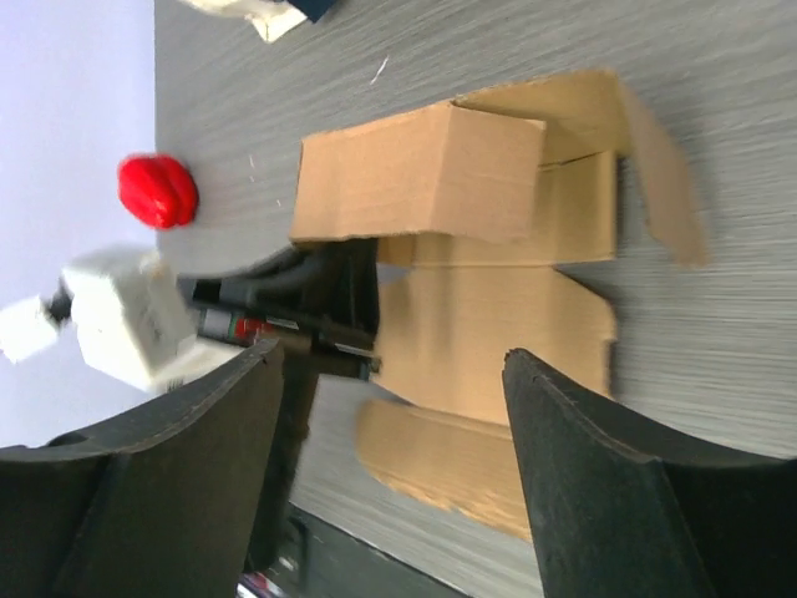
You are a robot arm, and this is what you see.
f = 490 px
Is the gripper currently to the right of the box seen at x=486, y=187, so that it must move left? True or false?
Answer: False.
How far should the end effector advance along its axis to be level with the box seen at x=486, y=187? Use a full sentence.
Answer: Depth-wise, along the approach, the box seen at x=486, y=187 lies in front of the fingers by 8.7 cm.
